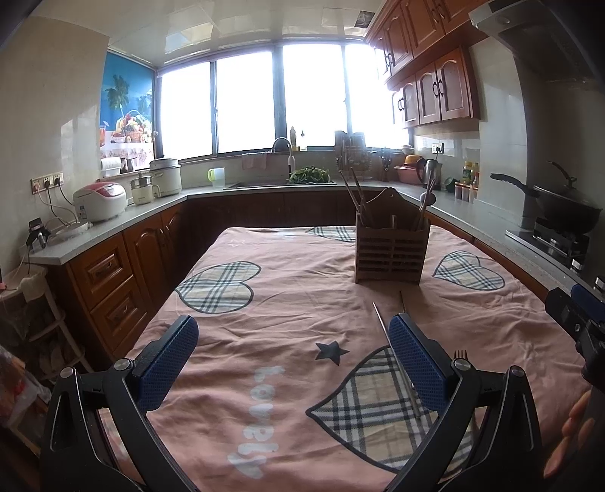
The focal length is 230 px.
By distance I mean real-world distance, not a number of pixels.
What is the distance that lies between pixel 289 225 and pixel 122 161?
1498mm

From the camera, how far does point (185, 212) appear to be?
1.567 m

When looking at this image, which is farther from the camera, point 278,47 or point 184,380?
point 278,47

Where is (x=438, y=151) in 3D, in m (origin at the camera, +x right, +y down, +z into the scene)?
(1.209, -0.791, 1.523)

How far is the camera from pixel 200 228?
5.372 ft

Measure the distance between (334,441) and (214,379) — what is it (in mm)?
161

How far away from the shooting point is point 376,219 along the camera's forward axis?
46.0 cm

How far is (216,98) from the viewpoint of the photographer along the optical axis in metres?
1.937

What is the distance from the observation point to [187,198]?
1.562m

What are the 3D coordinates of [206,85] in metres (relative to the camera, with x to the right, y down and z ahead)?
(-0.881, -1.684, 1.874)

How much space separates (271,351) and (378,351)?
14.6 centimetres

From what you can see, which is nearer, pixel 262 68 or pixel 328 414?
pixel 328 414

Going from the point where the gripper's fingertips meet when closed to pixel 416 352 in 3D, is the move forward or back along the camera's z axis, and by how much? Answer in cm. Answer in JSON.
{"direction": "back", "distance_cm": 5.2}

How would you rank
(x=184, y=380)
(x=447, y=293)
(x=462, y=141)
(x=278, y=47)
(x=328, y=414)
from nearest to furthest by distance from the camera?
1. (x=328, y=414)
2. (x=184, y=380)
3. (x=447, y=293)
4. (x=462, y=141)
5. (x=278, y=47)

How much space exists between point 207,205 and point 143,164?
1071 mm

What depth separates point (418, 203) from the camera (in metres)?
1.032

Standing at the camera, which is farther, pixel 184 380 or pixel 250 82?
pixel 250 82

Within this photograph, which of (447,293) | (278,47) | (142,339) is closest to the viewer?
(142,339)

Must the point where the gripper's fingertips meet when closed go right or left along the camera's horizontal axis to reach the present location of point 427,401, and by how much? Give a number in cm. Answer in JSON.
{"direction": "right", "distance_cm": 5.0}

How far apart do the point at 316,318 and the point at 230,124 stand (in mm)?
2261

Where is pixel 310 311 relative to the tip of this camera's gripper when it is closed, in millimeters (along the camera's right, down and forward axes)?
(32, 69, 245)

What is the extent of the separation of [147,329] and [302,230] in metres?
0.567

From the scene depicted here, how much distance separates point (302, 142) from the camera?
1.960 metres

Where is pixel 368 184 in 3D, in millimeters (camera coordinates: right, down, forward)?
(534, -441, 1524)

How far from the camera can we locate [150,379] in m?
0.062

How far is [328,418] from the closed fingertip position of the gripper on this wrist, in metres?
0.161

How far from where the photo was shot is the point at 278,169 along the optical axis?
196.4 cm
